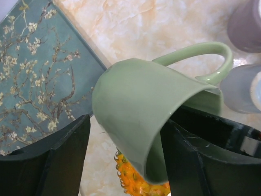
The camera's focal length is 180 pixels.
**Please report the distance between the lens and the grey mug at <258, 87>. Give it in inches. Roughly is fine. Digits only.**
9

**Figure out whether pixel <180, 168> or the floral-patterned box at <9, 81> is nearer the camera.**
pixel <180, 168>

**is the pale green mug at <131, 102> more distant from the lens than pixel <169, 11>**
No.

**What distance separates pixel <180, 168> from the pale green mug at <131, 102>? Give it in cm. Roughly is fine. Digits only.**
5

